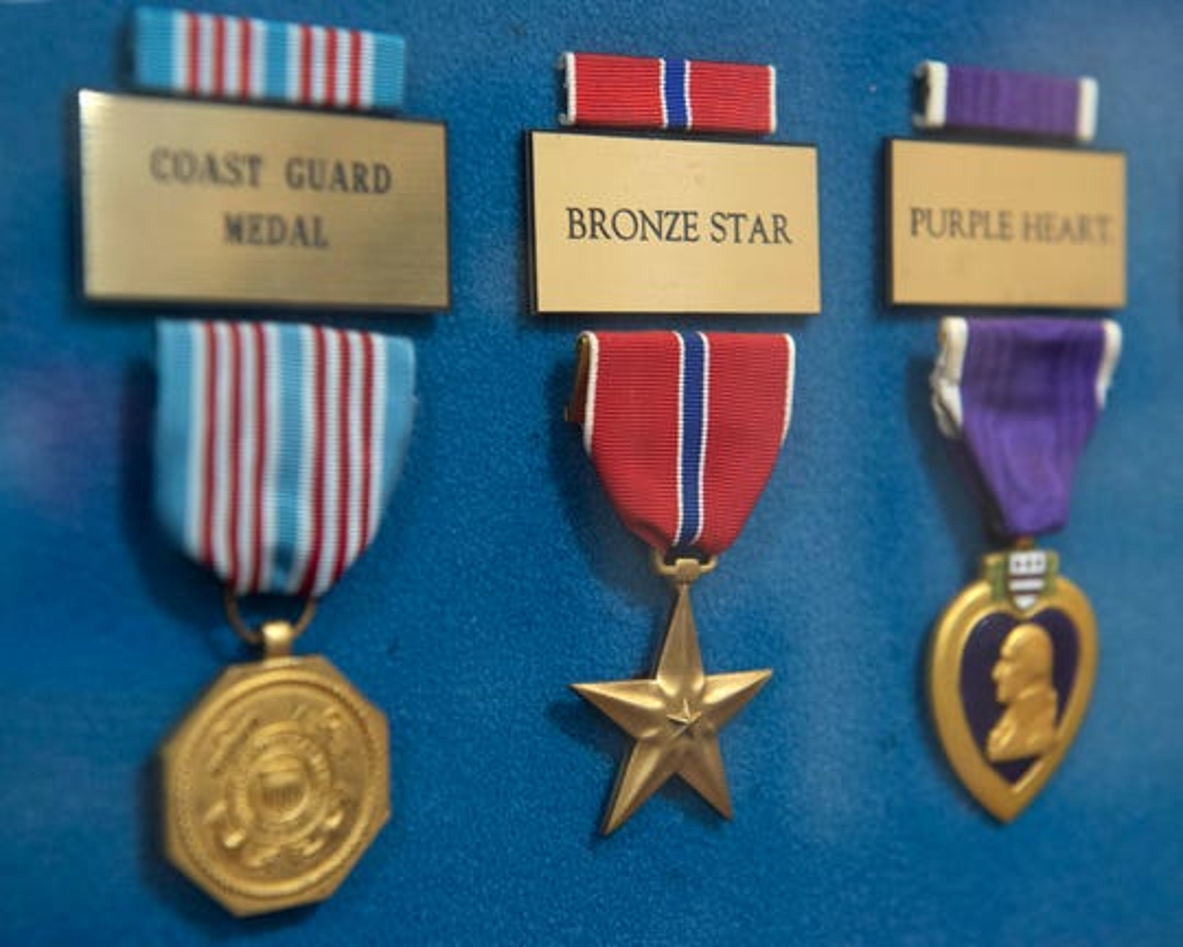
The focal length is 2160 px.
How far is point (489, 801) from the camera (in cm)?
29.8
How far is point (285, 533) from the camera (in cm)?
27.8
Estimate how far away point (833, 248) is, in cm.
31.6
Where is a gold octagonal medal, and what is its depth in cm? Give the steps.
Position in the image: (274, 785)
Edge pixels: (226, 906), (325, 660)
Size in pixels = √((325 − 226)² + (906 − 660)²) = 265 px
Physical size ≈ 3.4 cm
Depth = focal length × physical size ÷ size in pixels = 2160 × 3.4 ÷ 265 = 27.7 cm
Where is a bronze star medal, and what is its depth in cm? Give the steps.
Position in the image: (673, 713)
Edge pixels: (618, 827), (702, 564)
Size in pixels = √((702 − 618)² + (827 − 564)²) = 276 px
Physical size ≈ 3.9 cm
Depth = focal length × physical size ÷ size in pixels = 2160 × 3.9 ÷ 276 = 30.5 cm
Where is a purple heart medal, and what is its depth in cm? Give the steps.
Position in the image: (1017, 590)
Edge pixels: (1004, 818), (1026, 318)
Size in pixels = √((1026 − 1004)² + (818 − 318)²) = 500 px
Physical size ≈ 7.5 cm
Depth = focal length × physical size ÷ size in pixels = 2160 × 7.5 ÷ 500 = 32.4 cm
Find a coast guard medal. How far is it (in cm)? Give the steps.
Position in the image: (292, 533)
Edge pixels: (270, 910), (283, 327)
Size in pixels = √((283 − 270)² + (910 − 327)²) = 583 px
Physical size ≈ 7.5 cm
Depth = focal length × physical size ÷ size in pixels = 2160 × 7.5 ÷ 583 = 27.8 cm
